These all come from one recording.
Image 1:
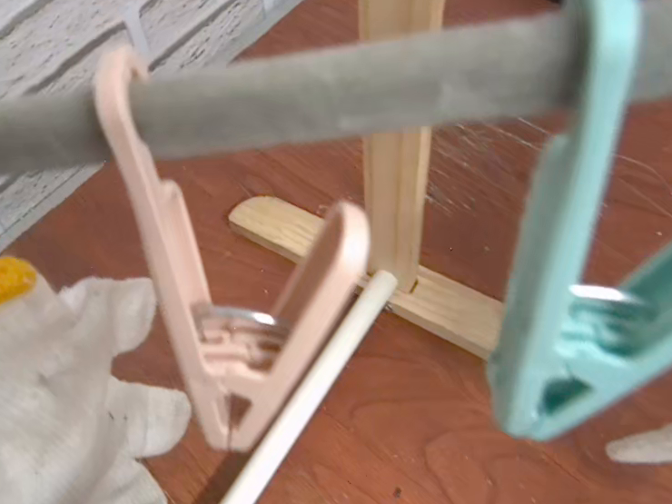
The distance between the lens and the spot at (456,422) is 348 millimetres.
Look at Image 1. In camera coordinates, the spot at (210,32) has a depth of 522 millimetres.
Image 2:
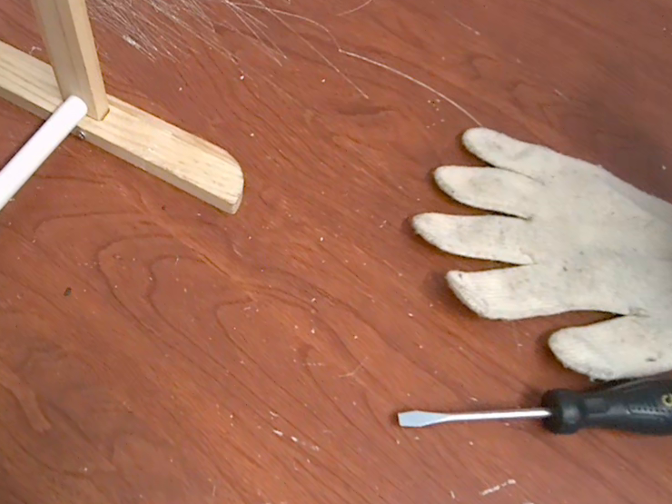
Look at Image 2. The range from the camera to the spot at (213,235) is 348 millimetres.
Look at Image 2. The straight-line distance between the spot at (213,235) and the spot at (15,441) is 148 millimetres.
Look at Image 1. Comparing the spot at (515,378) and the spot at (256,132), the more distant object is the spot at (515,378).
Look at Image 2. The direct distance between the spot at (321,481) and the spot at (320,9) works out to 316 millimetres.
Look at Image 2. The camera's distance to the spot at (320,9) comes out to 460 millimetres.
